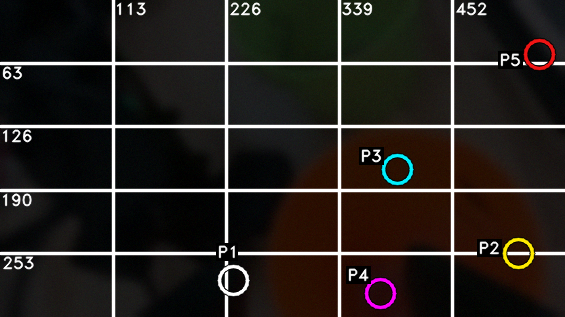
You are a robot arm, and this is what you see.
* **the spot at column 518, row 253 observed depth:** 10.0 inches
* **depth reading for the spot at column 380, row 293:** 13.3 inches
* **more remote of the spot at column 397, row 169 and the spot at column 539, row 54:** The spot at column 539, row 54
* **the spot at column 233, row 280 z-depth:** 3.3 inches
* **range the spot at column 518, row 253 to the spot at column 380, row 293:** 4.5 inches
